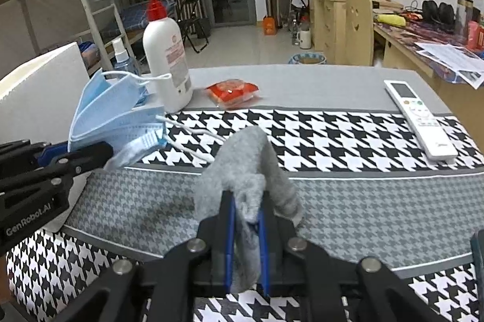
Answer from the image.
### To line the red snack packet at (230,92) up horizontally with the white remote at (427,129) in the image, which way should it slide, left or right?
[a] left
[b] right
[b] right

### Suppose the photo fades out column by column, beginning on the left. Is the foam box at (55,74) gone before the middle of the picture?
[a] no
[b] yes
[b] yes

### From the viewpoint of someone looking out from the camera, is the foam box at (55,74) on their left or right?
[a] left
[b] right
[a] left

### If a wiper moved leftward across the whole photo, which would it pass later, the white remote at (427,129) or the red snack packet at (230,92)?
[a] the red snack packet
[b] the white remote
[a] the red snack packet

